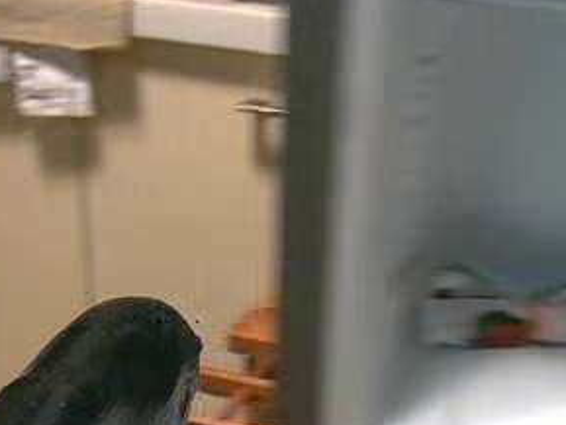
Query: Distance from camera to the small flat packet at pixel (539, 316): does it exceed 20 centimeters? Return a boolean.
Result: True
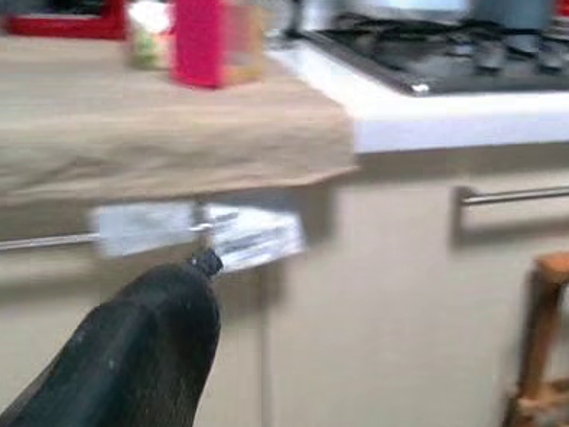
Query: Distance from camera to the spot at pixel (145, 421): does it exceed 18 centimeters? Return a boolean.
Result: False
